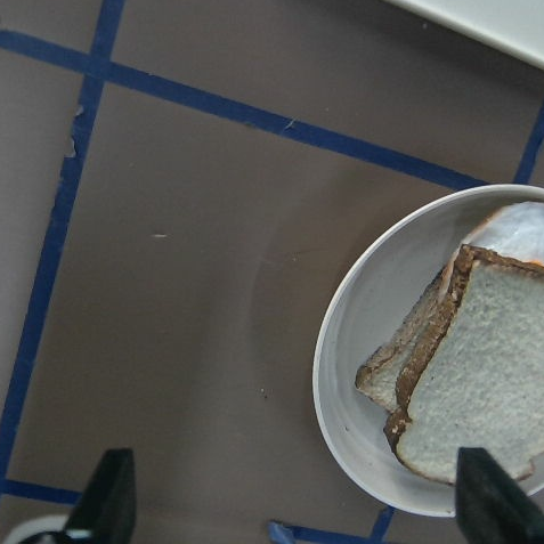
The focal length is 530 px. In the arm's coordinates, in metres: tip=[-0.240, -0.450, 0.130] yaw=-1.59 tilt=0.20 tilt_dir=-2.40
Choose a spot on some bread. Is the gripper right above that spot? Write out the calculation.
Bread: at (511, 358)
Going straight down, the gripper lands at: (235, 311)
Error right in the image ≈ 0.143 m
Error up in the image ≈ -0.020 m
Image right, in the arm's axes = (cos(yaw), sin(yaw)) = (cos(-1.59), sin(-1.59)) = (-0.019, -1.000)
Image up, in the arm's axes = (-sin(yaw), cos(yaw)) = (1.000, -0.019)
Move = error right × image right + error up × image up = 0.143 × (-0.019, -1.000) + (-0.020) × (1.000, -0.019) = (-0.023, -0.143) m
New position = tip + move = (-0.240, -0.450) + (-0.023, -0.143) = (-0.263, -0.593) m
Distance to move = √((-0.023)² + (-0.143)²) = 0.145 m
Lined up (within 0.02 m)? 0.145 ≥ 0.02, so no
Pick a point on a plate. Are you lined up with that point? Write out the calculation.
Plate: at (379, 290)
Going straight down, the gripper lands at: (235, 311)
Error right in the image ≈ 0.083 m
Error up in the image ≈ 0.010 m
Image right, in the arm's axes = (cos(yaw), sin(yaw)) = (cos(-1.59), sin(-1.59)) = (-0.019, -1.000)
Image up, in the arm's axes = (-sin(yaw), cos(yaw)) = (1.000, -0.019)
Move = error right × image right + error up × image up = 0.083 × (-0.019, -1.000) + 0.010 × (1.000, -0.019) = (0.008, -0.083) m
New position = tip + move = (-0.240, -0.450) + (0.008, -0.083) = (-0.232, -0.533) m
Distance to move = √(0.008² + (-0.083)²) = 0.083 m
Lined up (within 0.02 m)? 0.083 ≥ 0.02, so no
